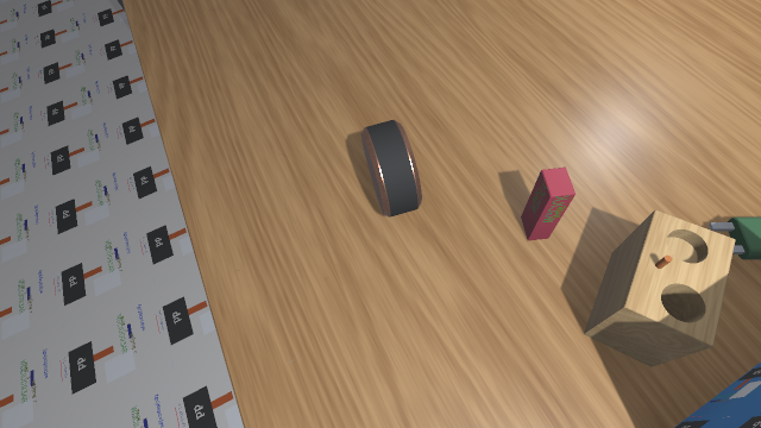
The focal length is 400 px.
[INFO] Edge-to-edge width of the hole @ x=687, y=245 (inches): 1.0
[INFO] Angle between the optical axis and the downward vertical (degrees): 30
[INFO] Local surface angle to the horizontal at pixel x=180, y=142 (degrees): 0
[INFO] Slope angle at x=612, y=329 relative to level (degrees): 90
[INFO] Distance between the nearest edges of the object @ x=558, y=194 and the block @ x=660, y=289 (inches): 2.1
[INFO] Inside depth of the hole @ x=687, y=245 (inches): 0.5
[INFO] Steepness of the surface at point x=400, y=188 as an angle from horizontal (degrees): 60
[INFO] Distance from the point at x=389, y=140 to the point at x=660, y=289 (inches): 8.6
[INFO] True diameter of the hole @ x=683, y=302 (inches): 1.0
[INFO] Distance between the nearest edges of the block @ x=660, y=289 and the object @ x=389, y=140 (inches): 6.4
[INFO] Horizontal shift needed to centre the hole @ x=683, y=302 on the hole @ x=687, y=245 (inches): 1.7
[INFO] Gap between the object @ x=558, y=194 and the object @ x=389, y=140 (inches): 3.7
